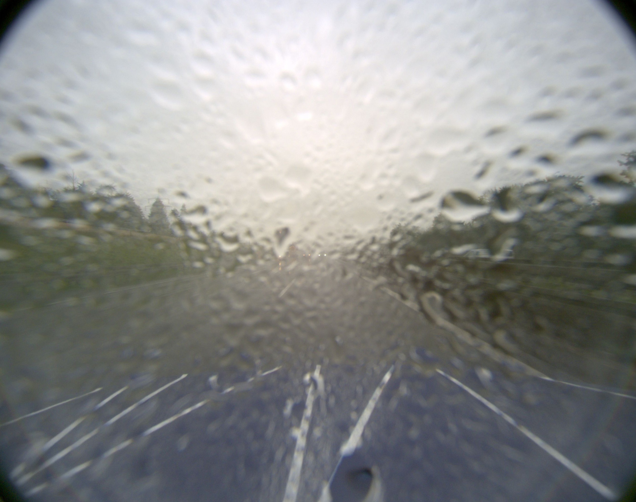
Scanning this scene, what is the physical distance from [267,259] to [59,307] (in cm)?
4081

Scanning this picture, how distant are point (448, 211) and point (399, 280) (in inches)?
2068

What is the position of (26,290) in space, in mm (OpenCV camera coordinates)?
(-11816, 1474, 9007)

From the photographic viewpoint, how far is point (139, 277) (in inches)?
588

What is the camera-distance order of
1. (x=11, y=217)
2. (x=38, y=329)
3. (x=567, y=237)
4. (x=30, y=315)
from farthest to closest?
1. (x=11, y=217)
2. (x=567, y=237)
3. (x=30, y=315)
4. (x=38, y=329)

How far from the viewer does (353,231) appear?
121 inches

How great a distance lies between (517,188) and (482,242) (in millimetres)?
9838

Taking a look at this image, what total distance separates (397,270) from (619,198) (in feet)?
92.0

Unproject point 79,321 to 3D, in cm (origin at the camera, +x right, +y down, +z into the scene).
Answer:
(-609, 173, 567)

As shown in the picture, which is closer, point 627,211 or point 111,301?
point 111,301

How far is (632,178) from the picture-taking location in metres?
22.8

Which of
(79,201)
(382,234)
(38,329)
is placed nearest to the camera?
(382,234)

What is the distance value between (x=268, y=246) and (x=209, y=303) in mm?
71715

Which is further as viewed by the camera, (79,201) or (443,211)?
(79,201)

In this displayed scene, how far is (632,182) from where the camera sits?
22.2 meters

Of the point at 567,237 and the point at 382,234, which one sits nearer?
the point at 382,234

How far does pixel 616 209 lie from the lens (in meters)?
22.1

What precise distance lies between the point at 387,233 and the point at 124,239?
2877cm

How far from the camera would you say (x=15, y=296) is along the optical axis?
349 inches

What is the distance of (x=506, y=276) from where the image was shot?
5160 mm

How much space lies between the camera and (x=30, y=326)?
537 cm

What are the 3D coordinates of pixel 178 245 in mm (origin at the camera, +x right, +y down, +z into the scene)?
(-18658, -1021, 29697)

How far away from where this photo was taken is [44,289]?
9655 millimetres
